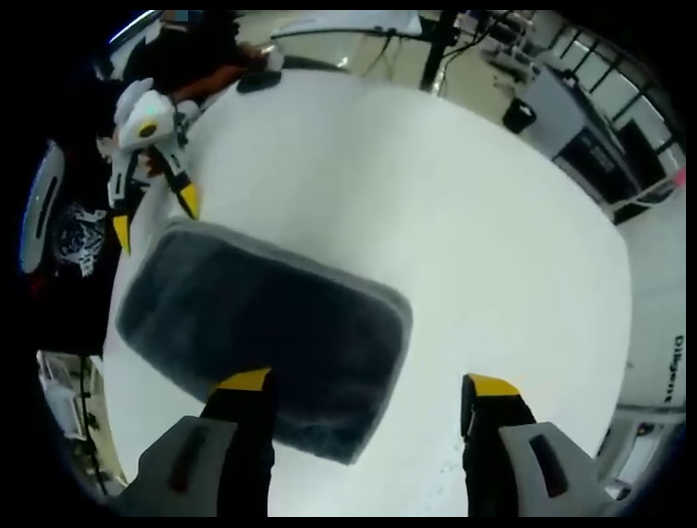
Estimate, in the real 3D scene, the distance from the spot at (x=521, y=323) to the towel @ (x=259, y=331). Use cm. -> Around 30.4 centimeters.
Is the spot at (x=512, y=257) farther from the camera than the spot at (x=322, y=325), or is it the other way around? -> The spot at (x=512, y=257), by depth.
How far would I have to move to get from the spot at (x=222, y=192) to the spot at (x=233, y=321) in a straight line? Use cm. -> It's about 17.6 centimeters.
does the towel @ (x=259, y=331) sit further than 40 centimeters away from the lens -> no
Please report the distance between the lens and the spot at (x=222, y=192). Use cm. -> About 24.3 centimeters.
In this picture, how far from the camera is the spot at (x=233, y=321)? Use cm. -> Somewhere near 18.5 centimeters.
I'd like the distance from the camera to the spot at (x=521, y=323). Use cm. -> Maybe 23.2 centimeters.
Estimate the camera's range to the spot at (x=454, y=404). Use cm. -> It's roughly 20.6 centimeters from the lens.
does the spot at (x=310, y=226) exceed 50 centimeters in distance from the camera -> no
